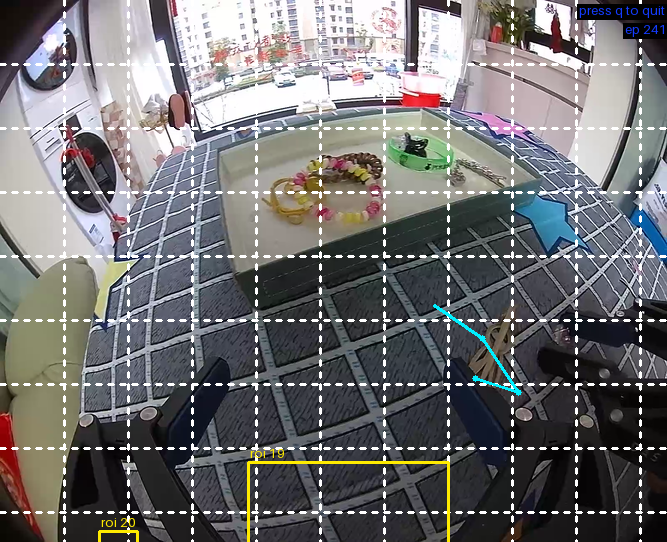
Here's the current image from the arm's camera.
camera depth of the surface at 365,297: 15 centimeters.
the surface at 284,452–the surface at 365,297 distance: 10 centimeters.
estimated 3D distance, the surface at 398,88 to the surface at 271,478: 214 centimeters.
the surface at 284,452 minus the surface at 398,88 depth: -137 centimeters.
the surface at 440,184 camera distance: 22 centimeters.
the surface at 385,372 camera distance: 13 centimeters.
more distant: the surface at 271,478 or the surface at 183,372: The surface at 183,372.
